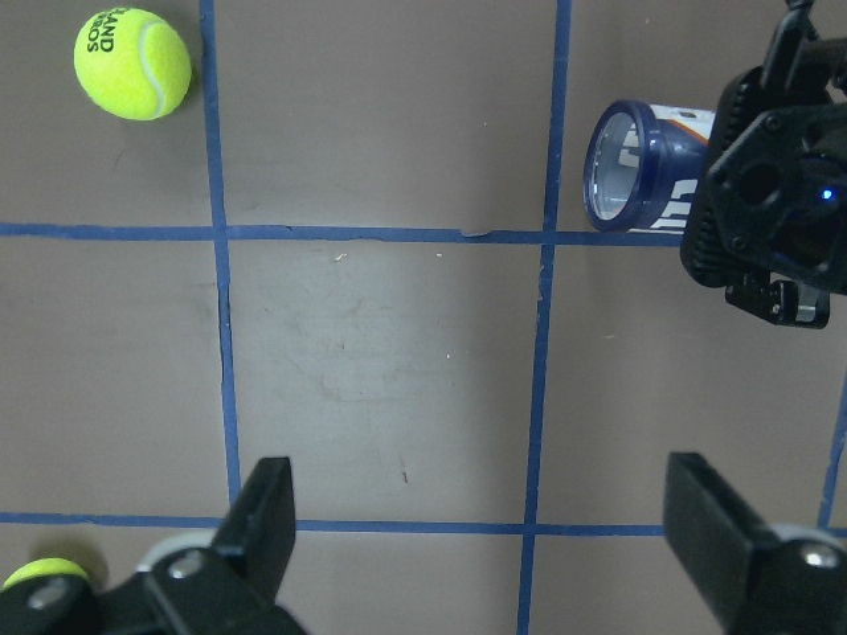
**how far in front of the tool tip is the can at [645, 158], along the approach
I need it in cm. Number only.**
20.9

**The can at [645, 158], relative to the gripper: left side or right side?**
right

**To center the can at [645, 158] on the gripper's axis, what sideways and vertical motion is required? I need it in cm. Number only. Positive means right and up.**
[10.1, 8.6]

